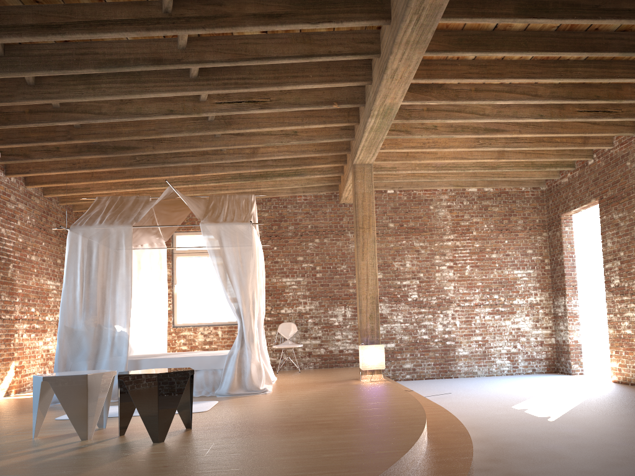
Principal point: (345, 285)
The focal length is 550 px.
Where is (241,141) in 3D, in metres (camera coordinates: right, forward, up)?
(-1.42, 7.46, 1.96)

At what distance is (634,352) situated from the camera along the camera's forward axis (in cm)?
822

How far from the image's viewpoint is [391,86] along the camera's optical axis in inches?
214

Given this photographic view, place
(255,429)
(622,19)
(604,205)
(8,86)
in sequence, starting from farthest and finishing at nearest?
(604,205), (8,86), (622,19), (255,429)

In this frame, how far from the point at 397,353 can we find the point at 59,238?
20.9 feet

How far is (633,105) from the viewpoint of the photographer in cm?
738

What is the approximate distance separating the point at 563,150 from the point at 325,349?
5.43 metres

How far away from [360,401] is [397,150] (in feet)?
14.0

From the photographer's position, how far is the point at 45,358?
8.78m

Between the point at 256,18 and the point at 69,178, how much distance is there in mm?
5157

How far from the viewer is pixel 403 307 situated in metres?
10.5

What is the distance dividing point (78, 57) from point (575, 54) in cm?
479

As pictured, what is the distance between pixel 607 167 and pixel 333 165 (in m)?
4.39

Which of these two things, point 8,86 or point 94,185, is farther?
point 94,185

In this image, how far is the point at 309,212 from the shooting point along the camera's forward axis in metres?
10.5

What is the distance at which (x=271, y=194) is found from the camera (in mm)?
10397

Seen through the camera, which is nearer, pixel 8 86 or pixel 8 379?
pixel 8 86

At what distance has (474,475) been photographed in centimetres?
379

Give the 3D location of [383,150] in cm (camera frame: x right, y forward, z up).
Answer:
(58, 824, 203)

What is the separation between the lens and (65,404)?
4.07 meters

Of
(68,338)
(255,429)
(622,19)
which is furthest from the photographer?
(68,338)

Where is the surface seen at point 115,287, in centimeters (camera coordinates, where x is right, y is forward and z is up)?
(-278, 663, -2)

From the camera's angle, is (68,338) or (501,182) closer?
(68,338)
